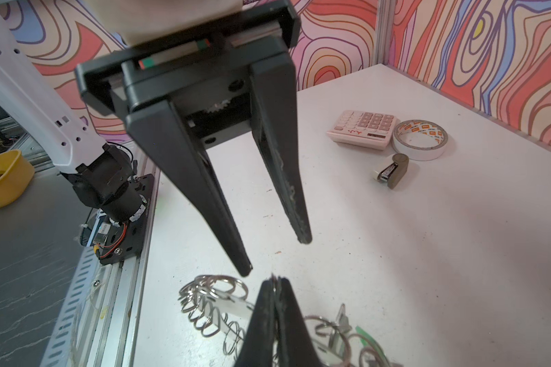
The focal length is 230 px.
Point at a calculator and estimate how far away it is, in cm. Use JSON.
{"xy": [361, 128], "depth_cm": 48.8}
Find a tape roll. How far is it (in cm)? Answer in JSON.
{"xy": [420, 138], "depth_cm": 44.1}
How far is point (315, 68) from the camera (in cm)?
73.2
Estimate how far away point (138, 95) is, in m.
0.09
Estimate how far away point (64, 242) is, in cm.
45.1
